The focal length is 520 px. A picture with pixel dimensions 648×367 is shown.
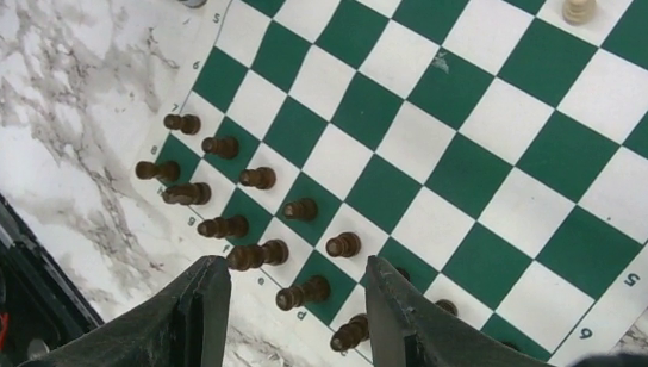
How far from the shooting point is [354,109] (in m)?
0.33

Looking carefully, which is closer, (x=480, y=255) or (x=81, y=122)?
(x=480, y=255)

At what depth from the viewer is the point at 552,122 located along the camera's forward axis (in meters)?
0.28

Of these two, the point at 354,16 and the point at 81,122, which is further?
the point at 81,122

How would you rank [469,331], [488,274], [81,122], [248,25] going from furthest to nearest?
[81,122] → [248,25] → [488,274] → [469,331]

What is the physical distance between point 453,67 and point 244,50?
147mm

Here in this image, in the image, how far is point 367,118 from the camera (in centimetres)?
32.6

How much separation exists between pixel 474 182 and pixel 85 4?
0.36 metres

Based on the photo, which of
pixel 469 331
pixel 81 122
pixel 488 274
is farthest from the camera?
pixel 81 122

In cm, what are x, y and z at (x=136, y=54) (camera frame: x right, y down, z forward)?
(-15.0, -10.3, 41.3)

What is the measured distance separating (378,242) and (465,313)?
0.217 ft

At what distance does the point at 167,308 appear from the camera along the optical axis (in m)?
0.10

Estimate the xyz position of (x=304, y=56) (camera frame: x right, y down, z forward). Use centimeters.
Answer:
(-1.3, -8.4, 34.6)

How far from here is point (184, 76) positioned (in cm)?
39.0

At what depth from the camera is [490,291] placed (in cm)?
29.2

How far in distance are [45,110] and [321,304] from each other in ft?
1.03

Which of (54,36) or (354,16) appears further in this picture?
(54,36)

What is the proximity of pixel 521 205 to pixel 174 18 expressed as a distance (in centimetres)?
28.5

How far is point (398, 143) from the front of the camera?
0.32 m

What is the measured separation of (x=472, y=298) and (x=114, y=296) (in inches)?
11.34

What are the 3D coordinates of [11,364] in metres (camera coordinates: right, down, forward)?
(-0.294, 0.169, 0.470)

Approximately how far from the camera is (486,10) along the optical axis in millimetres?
297

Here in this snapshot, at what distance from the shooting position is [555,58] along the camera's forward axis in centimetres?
28.1
